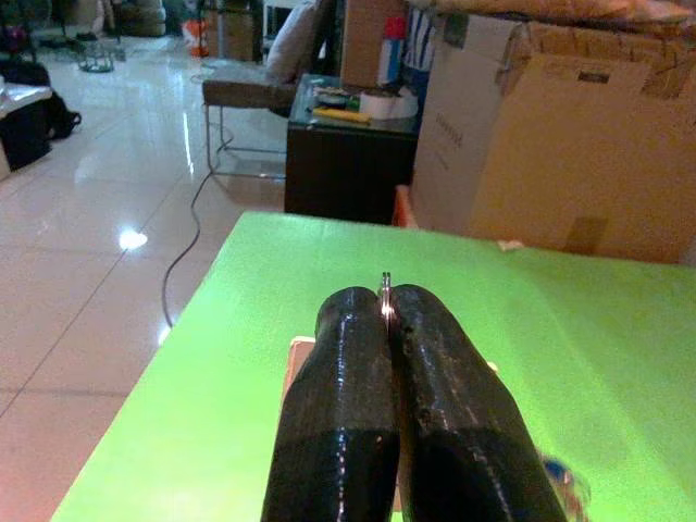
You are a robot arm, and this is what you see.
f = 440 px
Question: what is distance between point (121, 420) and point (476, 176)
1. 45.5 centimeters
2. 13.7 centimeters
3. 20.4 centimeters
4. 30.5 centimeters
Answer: 1

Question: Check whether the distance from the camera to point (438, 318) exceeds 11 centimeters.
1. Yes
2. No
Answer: 2

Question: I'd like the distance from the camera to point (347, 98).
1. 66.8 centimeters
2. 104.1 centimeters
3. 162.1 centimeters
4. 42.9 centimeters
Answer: 2

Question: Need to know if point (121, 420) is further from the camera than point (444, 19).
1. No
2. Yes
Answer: 1

